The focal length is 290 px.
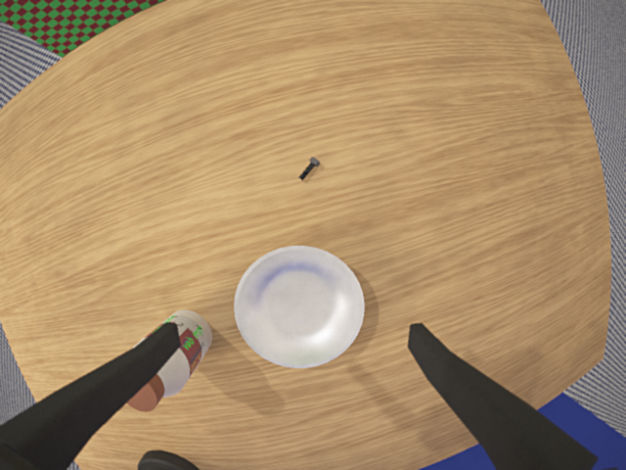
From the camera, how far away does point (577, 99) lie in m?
0.24

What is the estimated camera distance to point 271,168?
0.772ft

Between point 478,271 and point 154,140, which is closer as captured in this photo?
point 154,140

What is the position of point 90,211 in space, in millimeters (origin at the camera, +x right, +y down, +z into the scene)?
(-218, -23, 230)

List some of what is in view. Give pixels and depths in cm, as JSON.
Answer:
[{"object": "bottle", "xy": [179, 364], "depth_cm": 17.1}, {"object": "bowl", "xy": [298, 306], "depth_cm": 24.1}, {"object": "bolt", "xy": [309, 167], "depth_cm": 23.1}]

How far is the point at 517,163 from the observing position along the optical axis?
0.24 m

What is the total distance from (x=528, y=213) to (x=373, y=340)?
20.7cm

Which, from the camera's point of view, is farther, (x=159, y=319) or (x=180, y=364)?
(x=159, y=319)

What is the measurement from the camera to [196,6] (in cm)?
21.8

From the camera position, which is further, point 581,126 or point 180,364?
point 581,126

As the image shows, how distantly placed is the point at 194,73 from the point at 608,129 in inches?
91.61

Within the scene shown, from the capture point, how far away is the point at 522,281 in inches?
10.00

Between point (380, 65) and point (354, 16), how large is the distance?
0.06m

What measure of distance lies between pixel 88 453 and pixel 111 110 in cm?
46.1

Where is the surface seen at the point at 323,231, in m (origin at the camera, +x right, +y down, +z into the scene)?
(0.008, -0.003, 0.241)

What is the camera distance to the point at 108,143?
22.6cm

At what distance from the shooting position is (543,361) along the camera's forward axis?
265mm

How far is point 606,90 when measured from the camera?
44.14 inches
